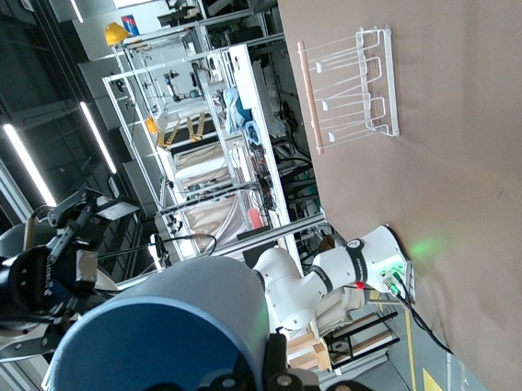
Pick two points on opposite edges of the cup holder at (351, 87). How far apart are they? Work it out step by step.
Physical size ≈ 27.2 cm
Edge pixels: (343, 37), (362, 136)
Size in the image = sqrt((362 - 343)^2 + (136 - 37)^2) = 101 px
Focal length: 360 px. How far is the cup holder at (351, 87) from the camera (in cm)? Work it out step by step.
Distance from the camera = focal length * physical size / size in the image = 360 * 27.2 / 101 = 97.0 cm
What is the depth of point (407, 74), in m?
0.749
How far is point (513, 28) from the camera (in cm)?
48.1
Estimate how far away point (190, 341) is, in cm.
19.8
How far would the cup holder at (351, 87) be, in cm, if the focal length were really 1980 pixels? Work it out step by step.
Distance from the camera = focal length * physical size / size in the image = 1980 * 27.2 / 101 = 533.2 cm
